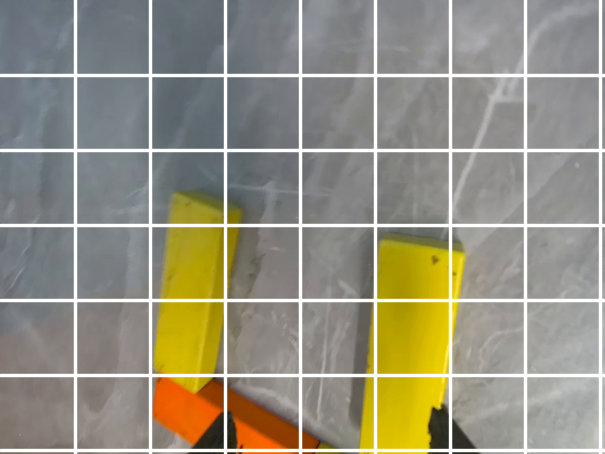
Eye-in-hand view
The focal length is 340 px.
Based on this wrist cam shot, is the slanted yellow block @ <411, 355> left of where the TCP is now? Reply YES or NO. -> NO
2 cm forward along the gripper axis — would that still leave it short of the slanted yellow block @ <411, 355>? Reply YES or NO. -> YES
